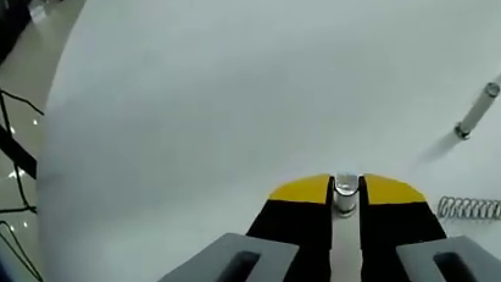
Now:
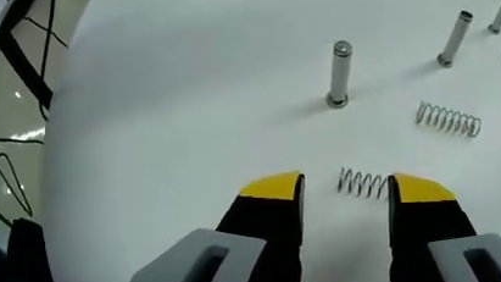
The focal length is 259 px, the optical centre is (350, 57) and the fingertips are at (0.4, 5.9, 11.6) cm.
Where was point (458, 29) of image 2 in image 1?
[482, 104]
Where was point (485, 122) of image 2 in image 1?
out of view
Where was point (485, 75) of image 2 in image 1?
out of view
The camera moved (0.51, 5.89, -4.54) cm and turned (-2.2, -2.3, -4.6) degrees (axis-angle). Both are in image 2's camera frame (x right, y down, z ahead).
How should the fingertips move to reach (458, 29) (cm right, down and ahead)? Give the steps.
Match in image 1: (482, 104)
Lens distortion: too large to triangulate
Estimated depth: about 20.8 cm
Right of the camera: about 9.3 cm
Down from the camera: about -2.4 cm
Offset = (right, down, depth) - fingertips = (9.3, -2.4, 20.8) - (0.4, 5.9, 11.6) = (8.9, -8.3, 9.2) cm
Is that point where the fingertips would close? no
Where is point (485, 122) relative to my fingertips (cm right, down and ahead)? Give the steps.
Match in image 1: out of view, so can't triangulate
Estimated depth: about 19.7 cm
Right of the camera: about 11.7 cm
Down from the camera: about 5.6 cm
Offset = (right, down, depth) - fingertips = (11.7, 5.6, 19.7) - (0.4, 5.9, 11.6) = (11.3, -0.3, 8.1) cm
Is that point where the fingertips would close? no
